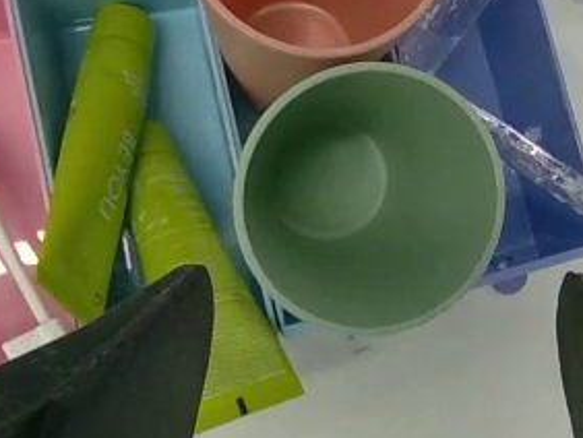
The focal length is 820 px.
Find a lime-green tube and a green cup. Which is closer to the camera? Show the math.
Lime-green tube: pixel (91, 184), depth ≈ 31.4 cm
Green cup: pixel (371, 191), depth ≈ 38.4 cm
Comparison: 31.4 < 38.4
Closer to the camera: lime-green tube
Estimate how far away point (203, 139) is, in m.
0.394
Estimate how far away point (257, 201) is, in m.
0.292
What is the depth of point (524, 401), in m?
0.424
